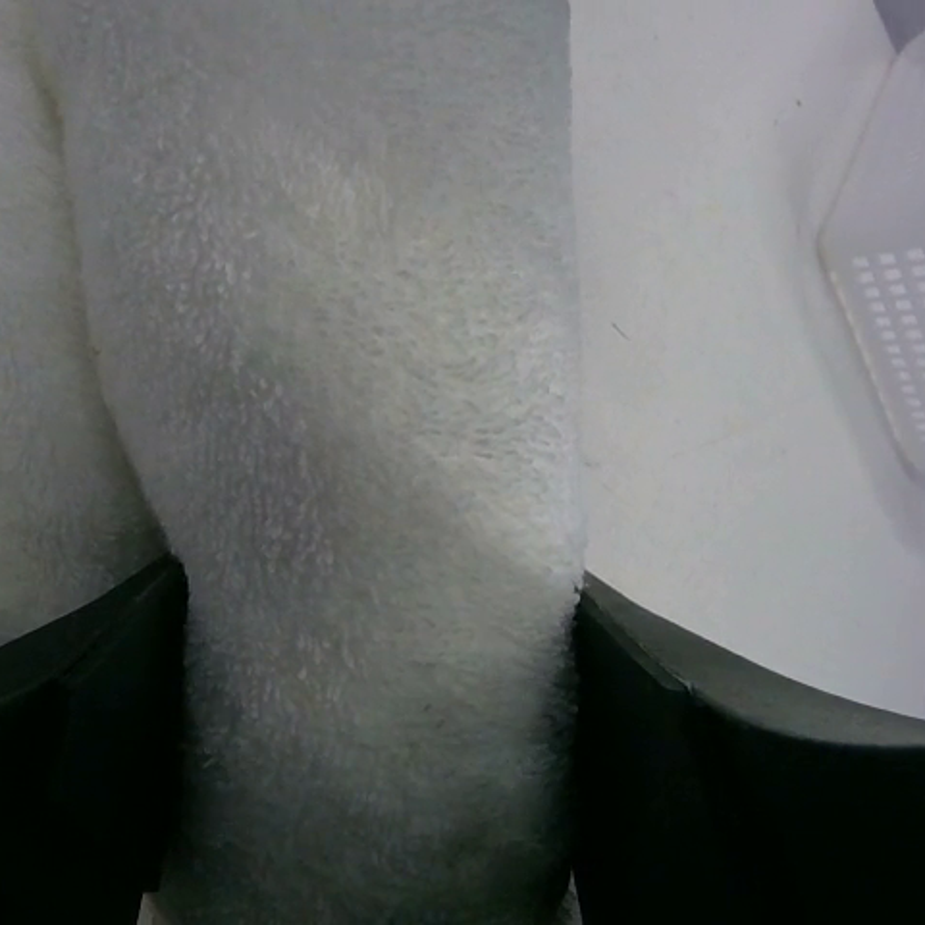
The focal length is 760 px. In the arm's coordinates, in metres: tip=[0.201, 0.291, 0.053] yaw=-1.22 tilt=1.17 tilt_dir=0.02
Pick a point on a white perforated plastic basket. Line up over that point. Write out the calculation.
White perforated plastic basket: pixel (898, 236)
Where the gripper would land: (364, 565)
Offset right in the picture ≈ 0.347 m
Offset up in the picture ≈ 0.182 m
Picture right, in the arm's axes = (cos(yaw), sin(yaw)) = (cos(-1.22), sin(-1.22)) = (0.344, -0.939)
Picture up, in the arm's axes = (-sin(yaw), cos(yaw)) = (0.939, 0.344)
Move = offset right × picture right + offset up × picture up = 0.347 × (0.344, -0.939) + 0.182 × (0.939, 0.344) = (0.290, -0.263) m
Target = tip + move = (0.201, 0.291) + (0.290, -0.263) = (0.491, 0.028) m
Length of the move = √(0.290² + (-0.263)²) = 0.391 m
Lined up already (within 0.02 m)? 0.391 ≥ 0.02, so no
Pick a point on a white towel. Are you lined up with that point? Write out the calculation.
White towel: pixel (212, 264)
Where the gripper would land: (364, 565)
Offset right in the picture ≈ -0.042 m
Offset up in the picture ≈ 0.045 m
Picture right, in the arm's axes = (cos(yaw), sin(yaw)) = (cos(-1.22), sin(-1.22)) = (0.344, -0.939)
Picture up, in the arm's axes = (-sin(yaw), cos(yaw)) = (0.939, 0.344)
Move = offset right × picture right + offset up × picture up = -0.042 × (0.344, -0.939) + 0.045 × (0.939, 0.344) = (0.028, 0.055) m
Target = tip + move = (0.201, 0.291) + (0.028, 0.055) = (0.229, 0.346) m
Length of the move = √(0.028² + 0.055²) = 0.062 m
Lined up (within 0.02 m)? 0.062 ≥ 0.02, so no
